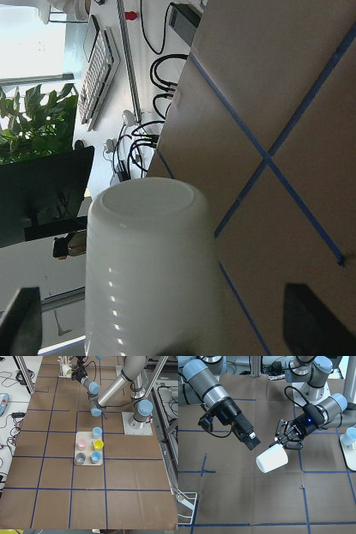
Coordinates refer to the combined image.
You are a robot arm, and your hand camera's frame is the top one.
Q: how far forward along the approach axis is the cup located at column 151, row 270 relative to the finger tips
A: 3.4 cm ahead.
